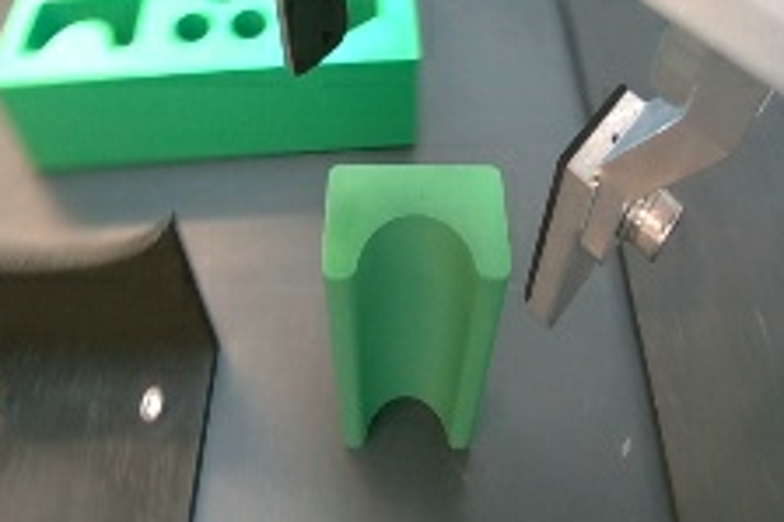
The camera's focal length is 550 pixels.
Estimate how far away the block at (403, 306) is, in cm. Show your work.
Actual size: about 5.4 cm
Endpoints: (330, 306), (498, 306)
Size in the image = 498 - 330 = 168 px
Depth = focal length * actual size / size in the image = 550 * 5.4 / 168 = 17.7 cm
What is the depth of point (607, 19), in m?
0.353
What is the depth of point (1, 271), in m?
0.222
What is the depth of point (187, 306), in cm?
24.1
